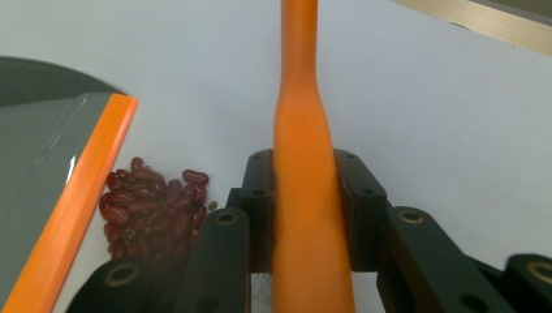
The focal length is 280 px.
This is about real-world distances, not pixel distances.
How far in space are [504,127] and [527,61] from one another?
0.090m

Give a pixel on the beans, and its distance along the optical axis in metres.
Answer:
(154, 206), 0.155 metres

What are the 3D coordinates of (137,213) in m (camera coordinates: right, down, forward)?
(-0.074, 0.031, 0.151)

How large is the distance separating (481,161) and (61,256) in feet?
0.818

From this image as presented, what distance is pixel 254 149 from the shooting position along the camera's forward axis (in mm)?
182

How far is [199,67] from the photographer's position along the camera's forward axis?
0.727ft

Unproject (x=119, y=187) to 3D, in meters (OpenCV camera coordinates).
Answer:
(-0.089, 0.018, 0.160)

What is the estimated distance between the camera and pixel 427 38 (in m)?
0.255

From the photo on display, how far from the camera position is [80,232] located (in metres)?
0.147

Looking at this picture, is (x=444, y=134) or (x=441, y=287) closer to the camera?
(x=441, y=287)

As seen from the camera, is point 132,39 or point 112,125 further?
point 132,39

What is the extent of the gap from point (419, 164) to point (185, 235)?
0.148 meters

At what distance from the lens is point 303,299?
0.214ft

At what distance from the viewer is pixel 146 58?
0.225m

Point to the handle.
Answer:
(302,131)

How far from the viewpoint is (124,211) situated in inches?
5.92

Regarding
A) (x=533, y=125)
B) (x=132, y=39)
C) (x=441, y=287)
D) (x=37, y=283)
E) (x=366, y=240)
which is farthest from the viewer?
(x=132, y=39)

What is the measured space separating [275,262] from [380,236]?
29mm

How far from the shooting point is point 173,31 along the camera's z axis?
0.245 m
